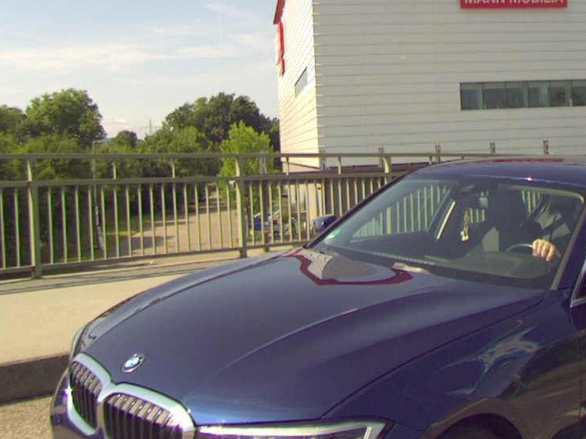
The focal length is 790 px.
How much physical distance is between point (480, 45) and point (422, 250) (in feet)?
225

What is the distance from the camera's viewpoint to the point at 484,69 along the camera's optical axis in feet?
229

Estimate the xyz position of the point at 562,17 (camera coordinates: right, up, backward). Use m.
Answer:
(24.82, 17.84, -70.94)

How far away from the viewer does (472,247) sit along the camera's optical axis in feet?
16.2

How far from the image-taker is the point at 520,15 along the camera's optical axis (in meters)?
70.3

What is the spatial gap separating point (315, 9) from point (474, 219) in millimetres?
64245

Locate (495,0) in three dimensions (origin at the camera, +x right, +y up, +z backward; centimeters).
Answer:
(1824, 1877, -6912)

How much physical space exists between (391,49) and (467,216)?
215 feet

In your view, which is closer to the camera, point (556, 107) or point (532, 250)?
point (532, 250)

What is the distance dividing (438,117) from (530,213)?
66386mm

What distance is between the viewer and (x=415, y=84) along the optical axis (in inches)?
2709

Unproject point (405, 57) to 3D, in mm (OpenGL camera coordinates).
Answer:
(10026, 13693, -68534)

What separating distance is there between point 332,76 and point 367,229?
6434 centimetres

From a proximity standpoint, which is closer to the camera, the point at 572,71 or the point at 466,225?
the point at 466,225

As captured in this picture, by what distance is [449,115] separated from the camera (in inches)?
2740

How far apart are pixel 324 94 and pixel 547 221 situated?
6363 centimetres

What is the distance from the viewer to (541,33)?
7060 cm

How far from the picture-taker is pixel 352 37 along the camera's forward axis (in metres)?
67.5

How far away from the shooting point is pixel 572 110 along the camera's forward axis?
71.6 metres

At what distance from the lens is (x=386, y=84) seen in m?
68.4

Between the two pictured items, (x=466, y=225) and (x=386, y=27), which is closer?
(x=466, y=225)
